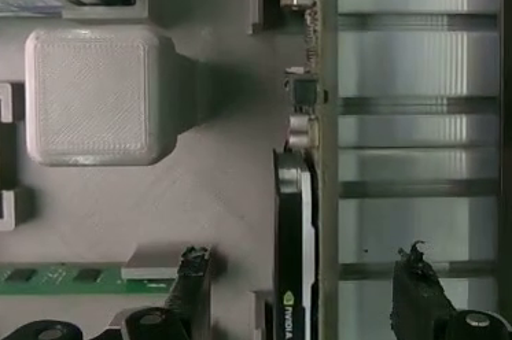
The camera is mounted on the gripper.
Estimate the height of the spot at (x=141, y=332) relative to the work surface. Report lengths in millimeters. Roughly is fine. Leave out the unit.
160
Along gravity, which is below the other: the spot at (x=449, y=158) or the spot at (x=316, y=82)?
spot at (x=449, y=158)
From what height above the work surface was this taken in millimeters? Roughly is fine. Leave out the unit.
255
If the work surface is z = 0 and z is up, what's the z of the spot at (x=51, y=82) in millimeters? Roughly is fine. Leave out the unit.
147
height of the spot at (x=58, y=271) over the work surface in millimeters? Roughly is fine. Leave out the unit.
19
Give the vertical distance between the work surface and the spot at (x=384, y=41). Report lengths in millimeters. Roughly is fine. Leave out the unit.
0
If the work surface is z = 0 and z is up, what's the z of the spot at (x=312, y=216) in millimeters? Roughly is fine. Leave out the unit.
81
